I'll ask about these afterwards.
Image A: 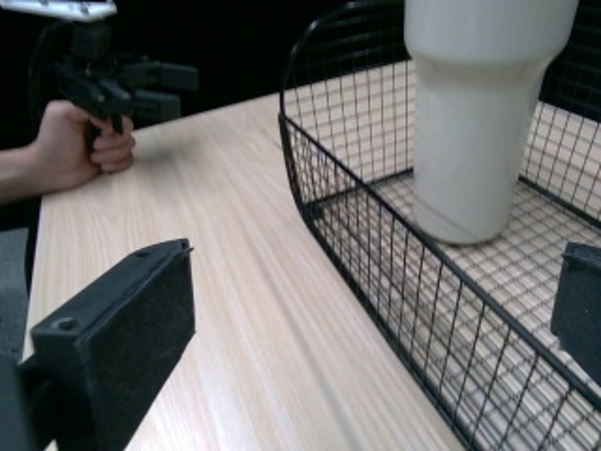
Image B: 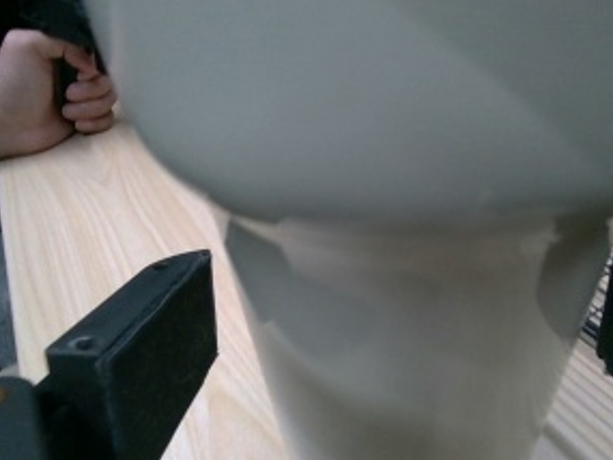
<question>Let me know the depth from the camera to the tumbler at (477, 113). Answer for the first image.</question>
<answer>~9.5 inches.</answer>
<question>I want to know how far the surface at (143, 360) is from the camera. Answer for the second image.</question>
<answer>~2.8 inches.</answer>
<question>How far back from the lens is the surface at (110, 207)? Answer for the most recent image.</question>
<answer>~13.4 inches.</answer>
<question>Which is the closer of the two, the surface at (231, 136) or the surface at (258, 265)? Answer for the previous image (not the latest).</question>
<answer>The surface at (258, 265).</answer>
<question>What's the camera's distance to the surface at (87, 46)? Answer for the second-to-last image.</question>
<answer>~16.1 inches.</answer>
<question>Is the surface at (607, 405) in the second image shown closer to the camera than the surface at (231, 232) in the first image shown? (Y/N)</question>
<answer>Y.</answer>
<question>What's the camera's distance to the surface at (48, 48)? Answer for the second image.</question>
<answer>~15.1 inches.</answer>
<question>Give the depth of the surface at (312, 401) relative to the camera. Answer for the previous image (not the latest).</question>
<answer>~9.3 inches.</answer>
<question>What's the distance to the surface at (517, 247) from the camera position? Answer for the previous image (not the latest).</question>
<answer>~12.1 inches.</answer>
